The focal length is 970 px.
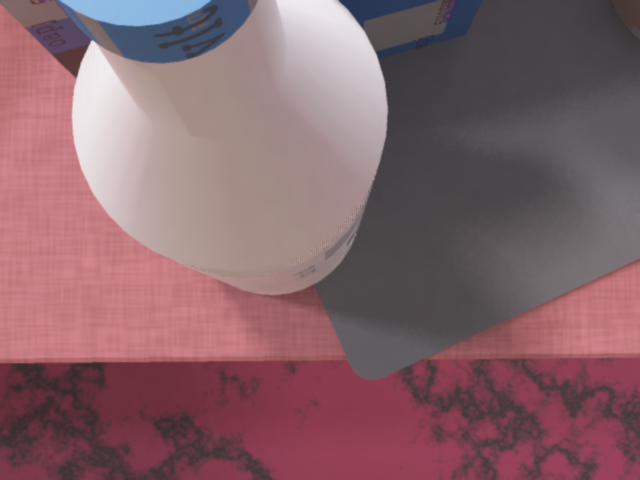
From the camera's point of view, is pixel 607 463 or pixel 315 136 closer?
pixel 315 136

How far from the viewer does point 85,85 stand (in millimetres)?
219

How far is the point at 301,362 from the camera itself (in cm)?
125.0

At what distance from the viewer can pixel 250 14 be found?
5.47 inches

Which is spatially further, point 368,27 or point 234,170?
point 368,27

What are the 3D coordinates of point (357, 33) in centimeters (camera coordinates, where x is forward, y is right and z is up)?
(22.9, 0.9, 4.9)

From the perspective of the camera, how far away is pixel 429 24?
1.288 feet

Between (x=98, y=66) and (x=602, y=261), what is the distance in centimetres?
27.4

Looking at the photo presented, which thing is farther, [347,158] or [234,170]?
[347,158]

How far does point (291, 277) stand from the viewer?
308 mm

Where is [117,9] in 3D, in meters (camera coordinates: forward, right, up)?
(0.119, -0.025, 0.028)

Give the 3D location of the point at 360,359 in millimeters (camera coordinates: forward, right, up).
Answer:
(414, 17, -51)

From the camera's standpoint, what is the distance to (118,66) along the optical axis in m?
0.149

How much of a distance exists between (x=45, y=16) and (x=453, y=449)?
1048 mm

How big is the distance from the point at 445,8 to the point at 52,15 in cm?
16.2

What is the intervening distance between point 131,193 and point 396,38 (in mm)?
212

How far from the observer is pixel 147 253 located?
420 mm

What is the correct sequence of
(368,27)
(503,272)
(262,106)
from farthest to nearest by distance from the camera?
(503,272) > (368,27) > (262,106)

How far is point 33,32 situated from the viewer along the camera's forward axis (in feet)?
0.934

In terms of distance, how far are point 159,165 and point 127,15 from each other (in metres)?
0.078

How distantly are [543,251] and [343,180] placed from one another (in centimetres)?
21.7

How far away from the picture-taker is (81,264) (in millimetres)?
420

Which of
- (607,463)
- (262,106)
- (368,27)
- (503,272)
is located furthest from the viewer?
(607,463)
